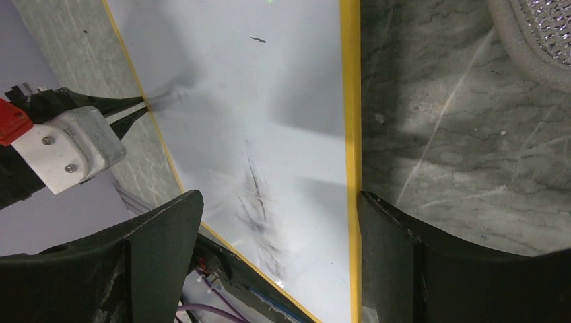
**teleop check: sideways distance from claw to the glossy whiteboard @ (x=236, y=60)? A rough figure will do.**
Left: 3 centimeters.

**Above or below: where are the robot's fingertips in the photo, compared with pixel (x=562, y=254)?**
Above.

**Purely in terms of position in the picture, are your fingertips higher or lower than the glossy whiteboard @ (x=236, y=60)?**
Lower.

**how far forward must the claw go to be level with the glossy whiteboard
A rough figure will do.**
9 centimeters.

